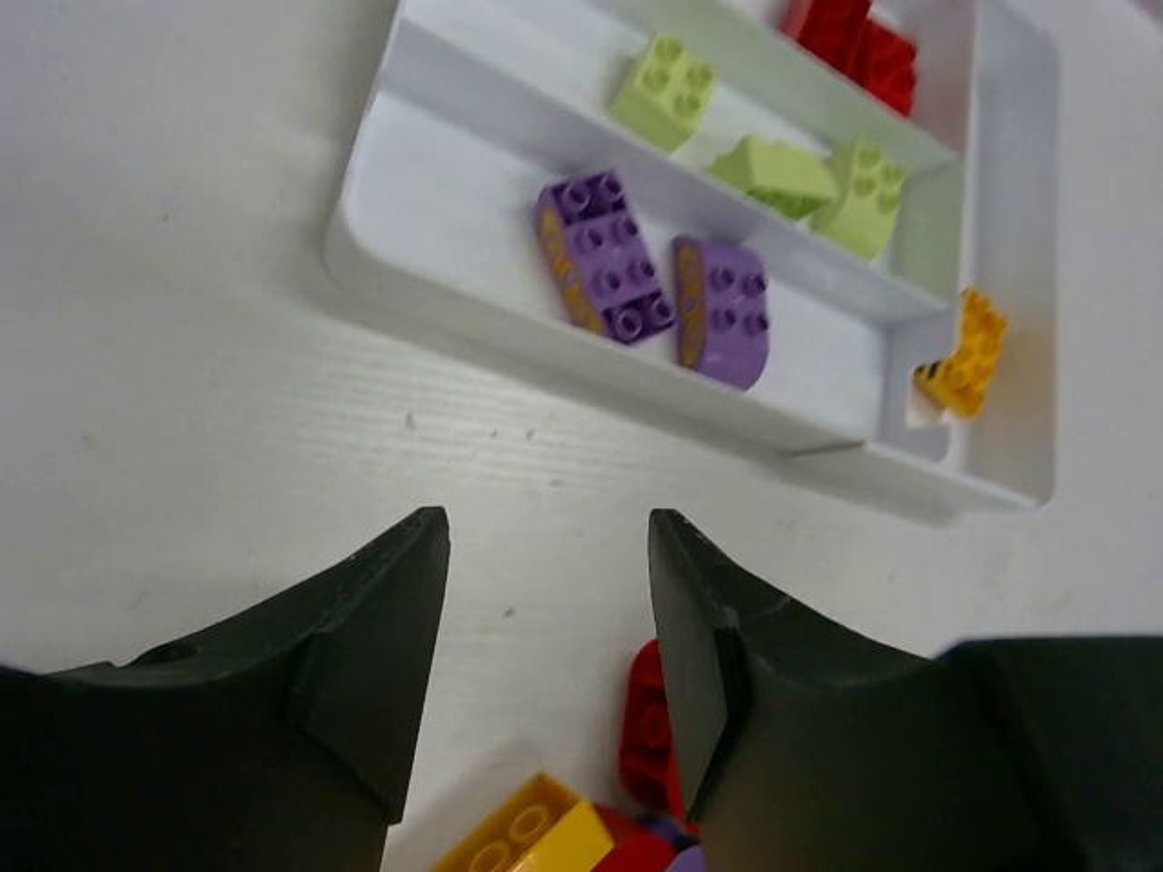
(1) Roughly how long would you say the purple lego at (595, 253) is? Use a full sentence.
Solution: The true length of the purple lego at (595, 253), not its pixel size, is 61 mm.
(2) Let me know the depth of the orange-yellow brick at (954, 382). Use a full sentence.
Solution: The orange-yellow brick at (954, 382) lies at roughly 338 mm from the camera.
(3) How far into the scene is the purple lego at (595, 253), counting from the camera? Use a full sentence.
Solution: The z-distance from the camera to the purple lego at (595, 253) is 248 mm.
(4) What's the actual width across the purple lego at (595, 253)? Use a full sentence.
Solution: Side to side, the width of the purple lego at (595, 253) is about 35 mm.
